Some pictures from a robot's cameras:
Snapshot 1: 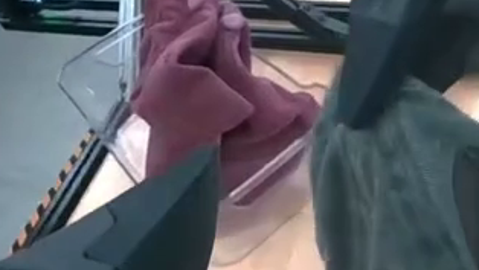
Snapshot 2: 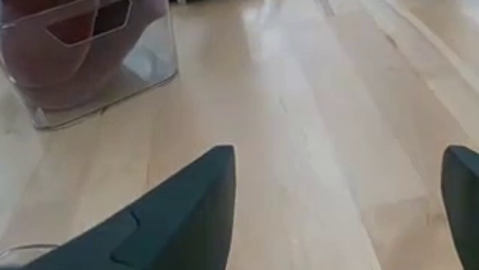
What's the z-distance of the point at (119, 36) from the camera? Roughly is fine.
0.46 m
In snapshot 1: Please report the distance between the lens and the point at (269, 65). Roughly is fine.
0.62 m
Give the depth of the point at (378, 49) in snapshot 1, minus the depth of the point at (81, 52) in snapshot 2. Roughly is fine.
-0.30 m
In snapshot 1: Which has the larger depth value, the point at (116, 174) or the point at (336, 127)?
the point at (116, 174)
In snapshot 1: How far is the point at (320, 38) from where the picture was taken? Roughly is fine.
0.61 m
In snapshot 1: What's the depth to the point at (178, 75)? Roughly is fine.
0.35 m
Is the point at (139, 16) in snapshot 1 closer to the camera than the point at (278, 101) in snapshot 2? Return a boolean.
false
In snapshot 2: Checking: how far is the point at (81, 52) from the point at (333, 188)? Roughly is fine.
0.27 m
